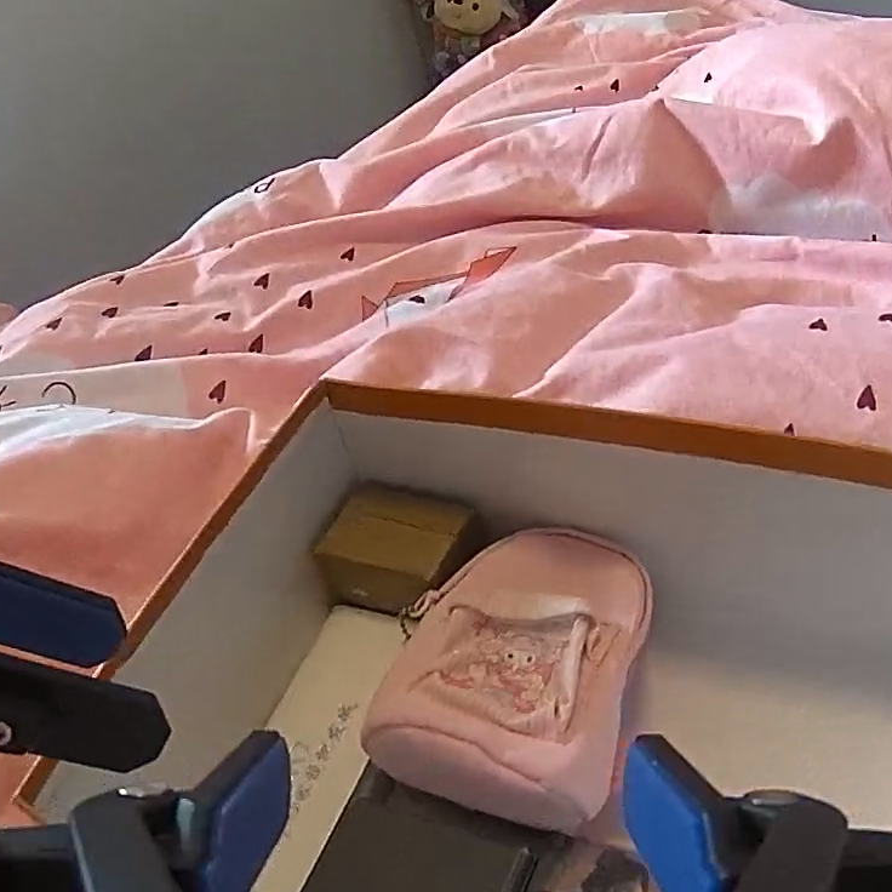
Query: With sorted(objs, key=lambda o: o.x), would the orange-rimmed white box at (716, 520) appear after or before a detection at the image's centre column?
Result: after
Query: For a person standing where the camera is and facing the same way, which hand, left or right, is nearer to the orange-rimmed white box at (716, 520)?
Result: right
